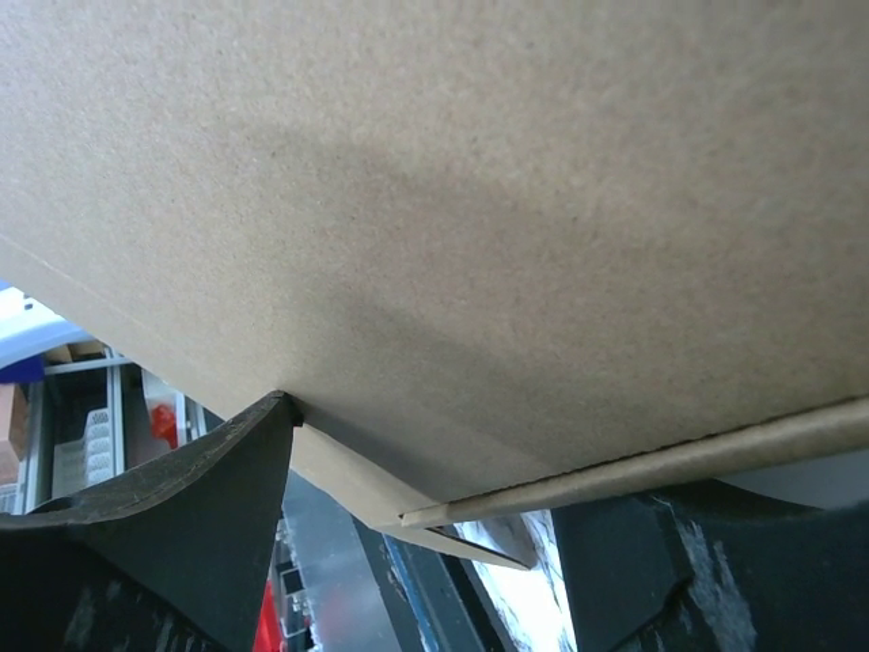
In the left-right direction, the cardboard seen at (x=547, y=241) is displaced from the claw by 19 mm right.
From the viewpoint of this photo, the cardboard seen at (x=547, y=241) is 63 mm away.
